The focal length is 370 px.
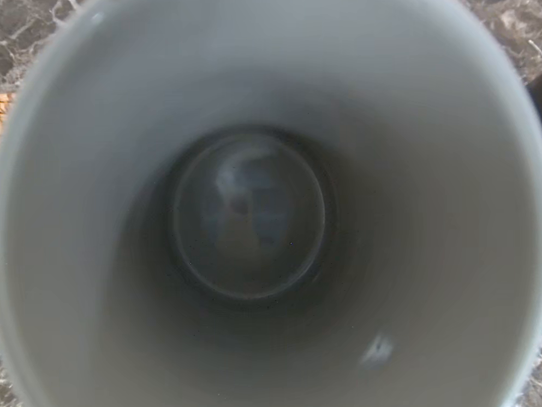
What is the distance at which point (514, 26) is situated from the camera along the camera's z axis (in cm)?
20.7

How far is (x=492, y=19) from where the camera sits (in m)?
0.207

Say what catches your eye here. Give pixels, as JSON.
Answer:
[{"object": "grey cup", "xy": [267, 231]}]

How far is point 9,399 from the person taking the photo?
0.156 m

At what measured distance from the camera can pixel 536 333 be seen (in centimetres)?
5.0

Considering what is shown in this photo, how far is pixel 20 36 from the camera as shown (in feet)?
0.612
